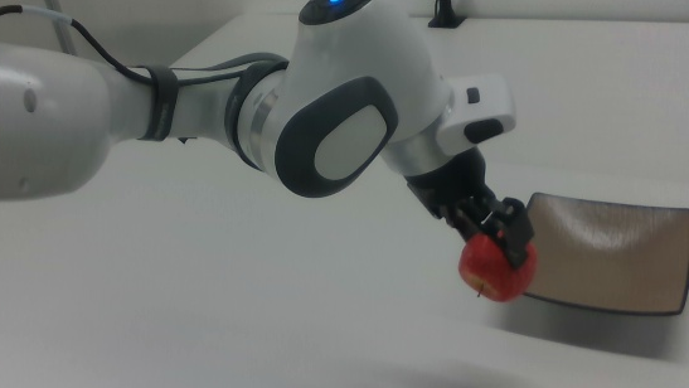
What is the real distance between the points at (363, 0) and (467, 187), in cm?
21.7
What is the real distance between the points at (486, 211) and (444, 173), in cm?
6.8
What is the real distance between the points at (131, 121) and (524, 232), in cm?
39.2
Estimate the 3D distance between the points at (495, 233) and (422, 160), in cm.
13.6
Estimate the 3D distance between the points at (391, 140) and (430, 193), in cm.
8.1
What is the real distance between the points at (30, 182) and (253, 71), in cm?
24.5
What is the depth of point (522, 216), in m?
0.723
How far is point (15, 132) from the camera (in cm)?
48.3
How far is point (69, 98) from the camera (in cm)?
50.4
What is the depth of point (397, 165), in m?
0.698
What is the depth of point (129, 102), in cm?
62.8
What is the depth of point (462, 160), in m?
0.701
